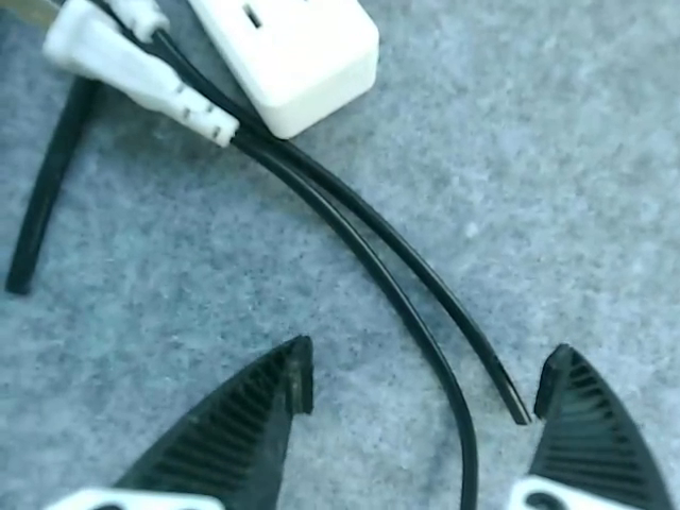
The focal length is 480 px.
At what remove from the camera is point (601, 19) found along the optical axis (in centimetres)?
12.7

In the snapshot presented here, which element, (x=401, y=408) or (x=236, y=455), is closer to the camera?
(x=236, y=455)

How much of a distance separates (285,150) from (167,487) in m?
0.077

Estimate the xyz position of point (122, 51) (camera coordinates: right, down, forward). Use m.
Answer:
(-0.048, -0.043, 0.101)

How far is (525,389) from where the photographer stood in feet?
0.421

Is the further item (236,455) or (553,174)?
(553,174)

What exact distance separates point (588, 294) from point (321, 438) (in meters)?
0.080

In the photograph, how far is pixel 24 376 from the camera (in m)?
0.120

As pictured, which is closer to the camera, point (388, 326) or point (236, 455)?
point (236, 455)

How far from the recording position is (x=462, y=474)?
0.126 m

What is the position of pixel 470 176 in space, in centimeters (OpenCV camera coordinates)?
(3.1, -2.1, 12.5)

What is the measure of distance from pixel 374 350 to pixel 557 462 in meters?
0.053

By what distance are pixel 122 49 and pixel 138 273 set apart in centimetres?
5.2

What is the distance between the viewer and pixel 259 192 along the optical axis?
0.122m

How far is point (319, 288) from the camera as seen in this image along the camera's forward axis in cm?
12.4

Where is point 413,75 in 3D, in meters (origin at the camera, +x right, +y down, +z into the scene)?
(0.016, -0.046, 0.123)

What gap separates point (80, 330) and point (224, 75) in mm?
73

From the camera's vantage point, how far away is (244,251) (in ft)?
0.402

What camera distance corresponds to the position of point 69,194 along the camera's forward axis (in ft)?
0.391

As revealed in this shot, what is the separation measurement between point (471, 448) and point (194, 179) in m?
0.099

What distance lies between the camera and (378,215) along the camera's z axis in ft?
0.403
